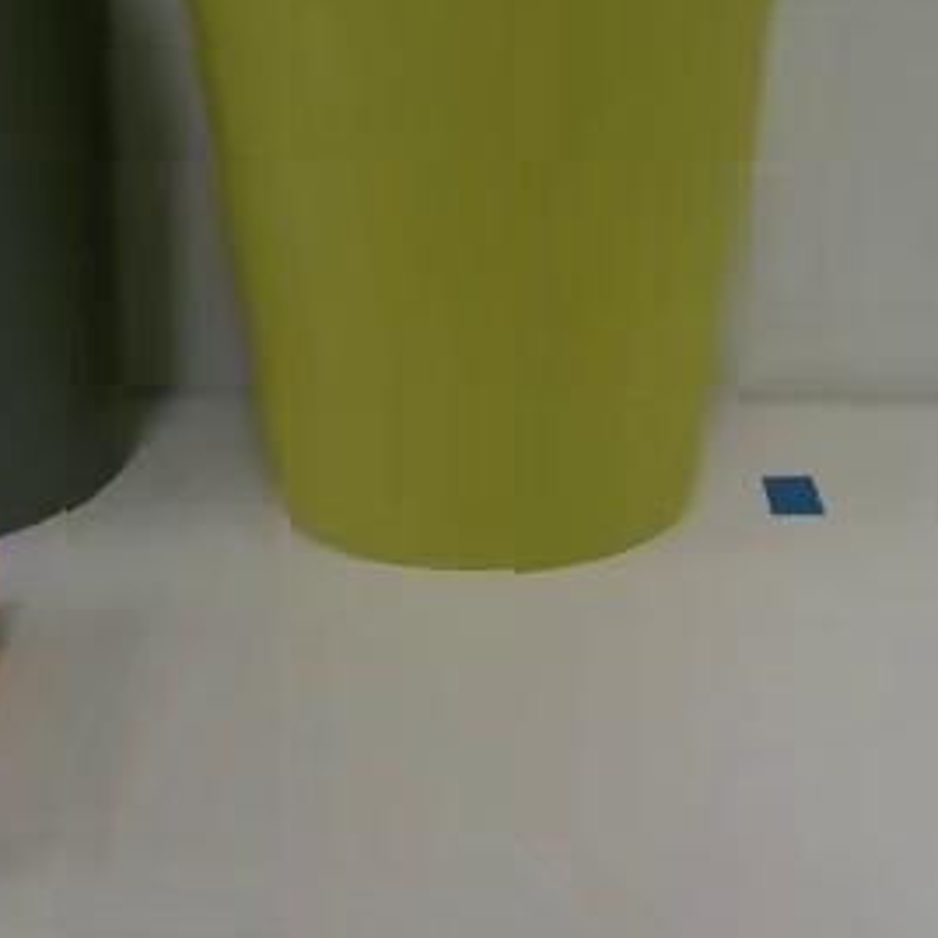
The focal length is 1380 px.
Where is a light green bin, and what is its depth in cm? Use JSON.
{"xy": [477, 124], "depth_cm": 37.9}
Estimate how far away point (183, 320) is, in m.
0.59
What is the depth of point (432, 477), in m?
0.44
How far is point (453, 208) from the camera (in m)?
0.39
